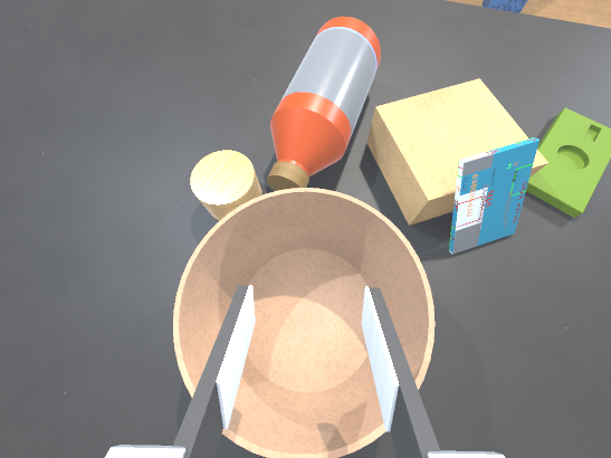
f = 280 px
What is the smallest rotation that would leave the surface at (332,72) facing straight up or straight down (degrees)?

10

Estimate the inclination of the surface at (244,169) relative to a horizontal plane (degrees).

0

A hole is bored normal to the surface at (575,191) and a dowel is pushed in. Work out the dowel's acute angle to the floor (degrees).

90

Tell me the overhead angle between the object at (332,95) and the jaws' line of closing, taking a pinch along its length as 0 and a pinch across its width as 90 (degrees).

70

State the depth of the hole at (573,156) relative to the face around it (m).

0.005

